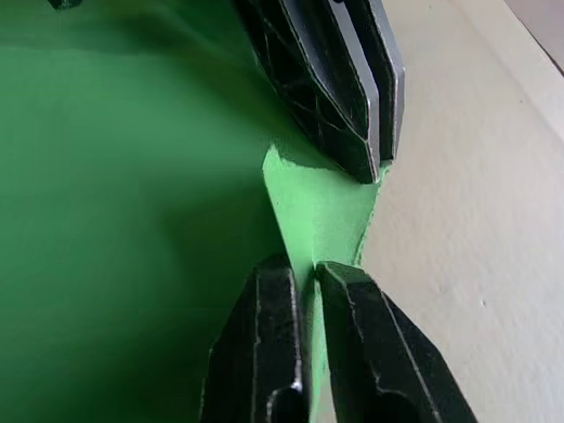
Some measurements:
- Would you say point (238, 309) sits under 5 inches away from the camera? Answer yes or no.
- Yes.
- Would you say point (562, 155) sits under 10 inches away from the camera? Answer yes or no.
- Yes.
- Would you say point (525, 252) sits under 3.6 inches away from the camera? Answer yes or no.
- No.
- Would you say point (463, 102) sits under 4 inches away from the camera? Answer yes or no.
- No.
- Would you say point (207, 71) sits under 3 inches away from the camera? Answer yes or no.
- No.
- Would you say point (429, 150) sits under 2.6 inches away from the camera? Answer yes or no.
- No.
